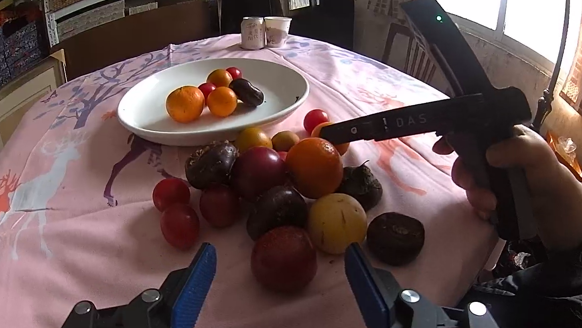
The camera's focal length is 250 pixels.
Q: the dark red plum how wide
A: The dark red plum is approximately 3.7 centimetres in width.
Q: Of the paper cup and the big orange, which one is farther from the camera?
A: As for the big orange and the paper cup, the farther away is the paper cup.
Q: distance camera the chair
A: Relative to the camera, the chair sits at a depth of 81.5 centimetres.
